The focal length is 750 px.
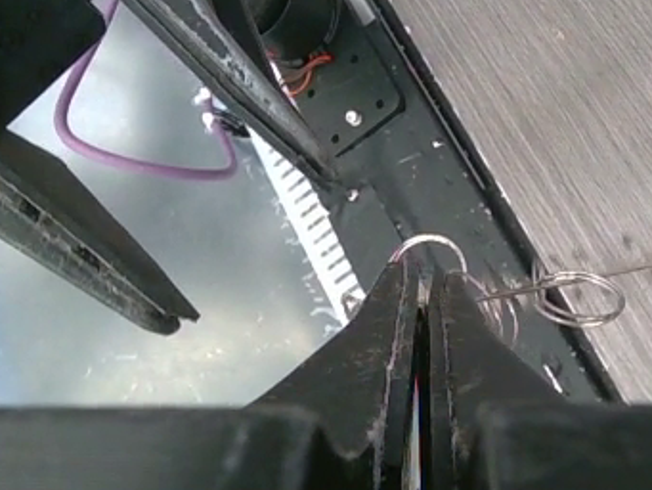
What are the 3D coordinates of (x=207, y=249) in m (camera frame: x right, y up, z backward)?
(-0.086, -0.003, -0.575)

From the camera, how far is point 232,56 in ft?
0.500

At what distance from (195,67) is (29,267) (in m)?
0.570

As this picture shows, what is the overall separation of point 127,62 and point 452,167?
306mm

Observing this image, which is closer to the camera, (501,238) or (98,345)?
(501,238)

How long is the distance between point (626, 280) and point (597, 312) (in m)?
0.025

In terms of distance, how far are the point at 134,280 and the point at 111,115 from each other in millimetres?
508

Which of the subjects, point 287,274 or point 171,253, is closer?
point 287,274

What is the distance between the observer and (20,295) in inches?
26.81

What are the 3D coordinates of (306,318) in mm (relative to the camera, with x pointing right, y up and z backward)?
(-12, -50, -525)

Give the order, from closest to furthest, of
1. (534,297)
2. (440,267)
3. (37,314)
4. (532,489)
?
(532,489) → (534,297) → (440,267) → (37,314)

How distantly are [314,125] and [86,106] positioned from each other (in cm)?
23.4

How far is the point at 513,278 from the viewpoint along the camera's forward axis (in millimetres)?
450

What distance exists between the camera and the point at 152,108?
614 millimetres

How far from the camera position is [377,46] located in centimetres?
50.5

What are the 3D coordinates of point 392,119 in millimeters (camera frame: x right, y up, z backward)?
(45, 84, -497)

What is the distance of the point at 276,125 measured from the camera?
0.158 m

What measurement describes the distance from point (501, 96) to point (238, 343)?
25.5 cm

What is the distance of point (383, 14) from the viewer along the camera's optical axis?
51.7cm

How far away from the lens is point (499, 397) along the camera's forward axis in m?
0.083

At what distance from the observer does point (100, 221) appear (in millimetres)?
178

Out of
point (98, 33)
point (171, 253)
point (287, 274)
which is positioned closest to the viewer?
point (98, 33)

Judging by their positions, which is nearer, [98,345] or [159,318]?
[159,318]
